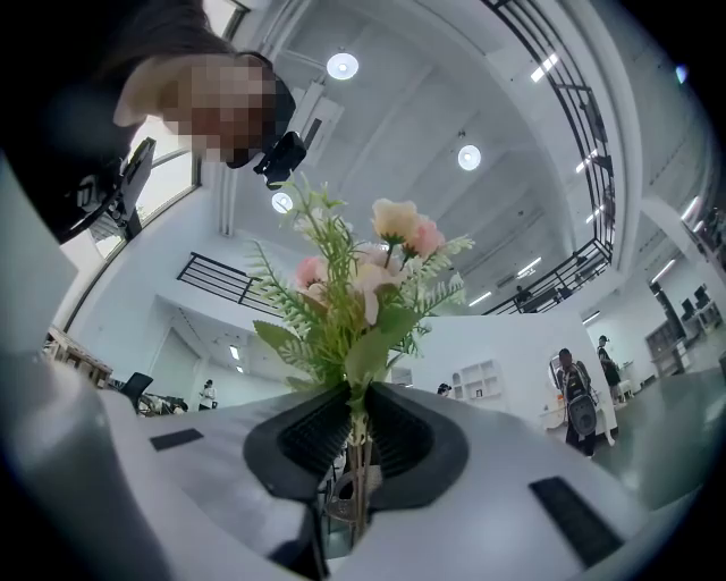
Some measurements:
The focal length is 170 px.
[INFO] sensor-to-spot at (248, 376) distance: 5.0 meters
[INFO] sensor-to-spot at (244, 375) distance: 5.0 meters
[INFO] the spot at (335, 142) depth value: 2.7 meters
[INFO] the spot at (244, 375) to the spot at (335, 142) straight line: 7.2 meters
